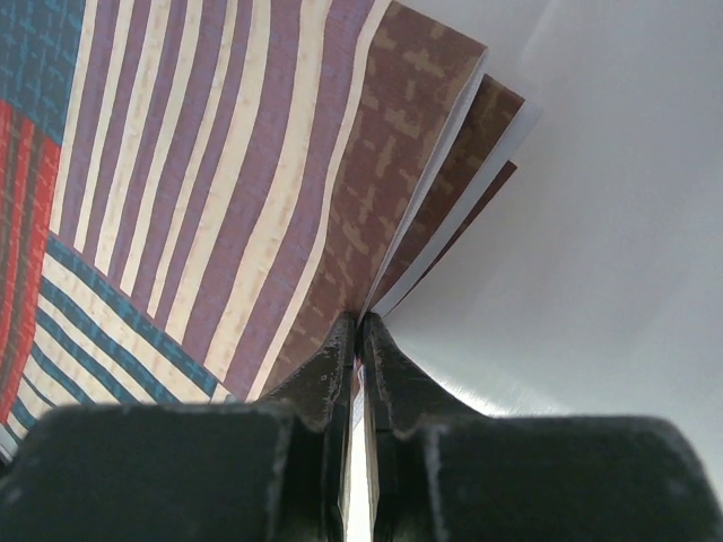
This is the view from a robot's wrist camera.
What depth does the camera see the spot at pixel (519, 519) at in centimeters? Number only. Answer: 2.9
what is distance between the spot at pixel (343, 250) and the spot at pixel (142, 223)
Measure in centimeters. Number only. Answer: 10.2
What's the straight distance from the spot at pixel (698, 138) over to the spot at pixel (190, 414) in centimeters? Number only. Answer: 12.2
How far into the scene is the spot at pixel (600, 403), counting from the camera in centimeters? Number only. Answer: 12.2
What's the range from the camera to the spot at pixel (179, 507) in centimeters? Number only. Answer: 2.9
